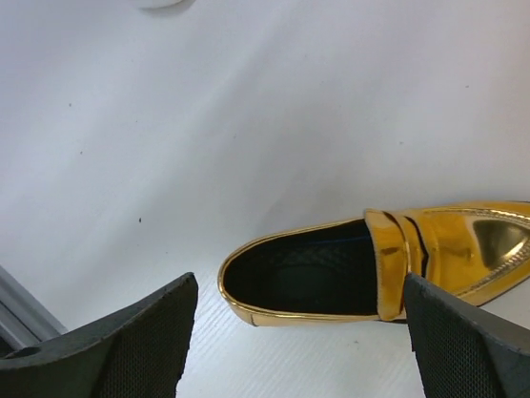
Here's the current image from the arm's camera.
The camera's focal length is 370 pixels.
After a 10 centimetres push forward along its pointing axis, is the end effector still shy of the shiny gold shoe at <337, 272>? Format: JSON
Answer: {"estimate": false}
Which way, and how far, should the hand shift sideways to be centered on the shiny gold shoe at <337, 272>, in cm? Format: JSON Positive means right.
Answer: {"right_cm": 2.8}
